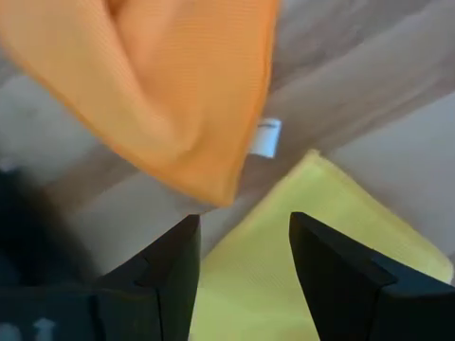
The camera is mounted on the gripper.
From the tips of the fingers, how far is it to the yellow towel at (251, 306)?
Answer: The distance separating the yellow towel at (251, 306) from the fingertips is 101mm.
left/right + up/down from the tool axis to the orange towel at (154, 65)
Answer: The planar move that aligns the end effector with the orange towel at (154, 65) is 42mm left and 54mm up.
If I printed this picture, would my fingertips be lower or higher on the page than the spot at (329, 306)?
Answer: The fingertips are higher in the picture.
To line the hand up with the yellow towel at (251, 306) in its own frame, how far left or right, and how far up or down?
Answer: The in-plane displacement from the gripper axis to the yellow towel at (251, 306) amounts to 12mm right and 86mm down.
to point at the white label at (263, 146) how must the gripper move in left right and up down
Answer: The gripper is lined up with the white label at (263, 146) once it moves 16mm right and 13mm up.
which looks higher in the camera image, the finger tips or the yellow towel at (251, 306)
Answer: The finger tips are higher in the camera image.
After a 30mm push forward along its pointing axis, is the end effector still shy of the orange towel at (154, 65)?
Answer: yes
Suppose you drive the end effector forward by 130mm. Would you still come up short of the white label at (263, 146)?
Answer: no
